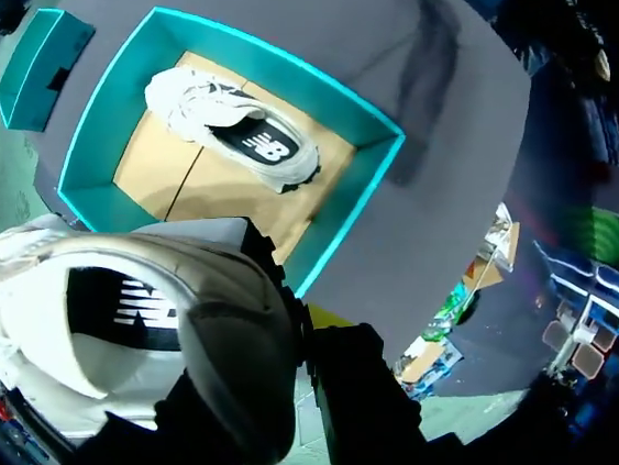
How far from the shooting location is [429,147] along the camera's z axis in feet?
1.20

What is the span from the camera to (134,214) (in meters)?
0.30

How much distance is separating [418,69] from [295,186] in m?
0.33

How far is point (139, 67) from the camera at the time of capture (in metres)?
0.20

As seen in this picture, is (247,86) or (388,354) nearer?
(247,86)

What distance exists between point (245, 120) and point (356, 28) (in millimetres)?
286

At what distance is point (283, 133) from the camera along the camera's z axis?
0.29 meters

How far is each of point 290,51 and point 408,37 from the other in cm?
24.5

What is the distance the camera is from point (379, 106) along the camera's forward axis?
0.34 meters

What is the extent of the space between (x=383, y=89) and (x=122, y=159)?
1.579ft

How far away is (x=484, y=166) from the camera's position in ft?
1.26

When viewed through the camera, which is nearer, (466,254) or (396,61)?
(396,61)

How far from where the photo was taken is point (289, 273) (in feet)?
1.02

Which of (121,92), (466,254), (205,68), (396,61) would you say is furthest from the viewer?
(466,254)

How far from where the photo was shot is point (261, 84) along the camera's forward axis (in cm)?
29.5

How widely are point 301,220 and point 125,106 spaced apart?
0.35 metres

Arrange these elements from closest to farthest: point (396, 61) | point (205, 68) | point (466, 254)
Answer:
point (205, 68), point (396, 61), point (466, 254)

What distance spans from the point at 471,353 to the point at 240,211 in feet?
7.37

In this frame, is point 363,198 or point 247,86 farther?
point 247,86

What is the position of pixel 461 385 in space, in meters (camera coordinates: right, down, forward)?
(1.620, 1.628, 1.657)

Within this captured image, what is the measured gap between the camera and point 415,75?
0.33 m

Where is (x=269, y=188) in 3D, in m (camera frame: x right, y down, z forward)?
(-0.060, -0.067, 0.348)

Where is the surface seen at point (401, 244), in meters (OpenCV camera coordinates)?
(0.168, 0.023, 0.401)
